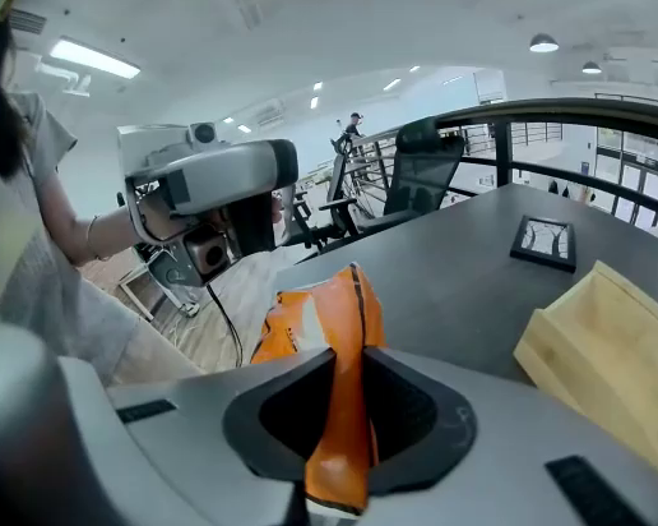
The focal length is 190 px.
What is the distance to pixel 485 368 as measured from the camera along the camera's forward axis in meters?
0.152

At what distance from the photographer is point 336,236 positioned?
5.179 feet

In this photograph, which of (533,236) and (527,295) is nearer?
(527,295)

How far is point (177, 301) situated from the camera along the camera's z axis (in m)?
2.410

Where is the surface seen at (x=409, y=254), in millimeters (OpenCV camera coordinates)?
(160, -16, 360)

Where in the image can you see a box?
(628, 370)

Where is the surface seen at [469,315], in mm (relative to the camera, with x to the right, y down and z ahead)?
(181, 71, 207)

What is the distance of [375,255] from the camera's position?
40.1 cm

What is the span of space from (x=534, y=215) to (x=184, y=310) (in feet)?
10.809

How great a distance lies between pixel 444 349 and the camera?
0.191m

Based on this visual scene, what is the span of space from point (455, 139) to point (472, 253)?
28.47 inches

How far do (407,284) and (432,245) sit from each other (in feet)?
0.393

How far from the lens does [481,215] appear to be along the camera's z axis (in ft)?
1.217

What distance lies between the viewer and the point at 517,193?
38.4cm

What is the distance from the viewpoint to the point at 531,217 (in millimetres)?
274

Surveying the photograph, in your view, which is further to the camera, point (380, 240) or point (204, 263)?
point (380, 240)

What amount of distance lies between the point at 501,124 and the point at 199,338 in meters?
2.849

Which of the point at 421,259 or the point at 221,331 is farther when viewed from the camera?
the point at 221,331

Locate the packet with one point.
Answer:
(329, 319)
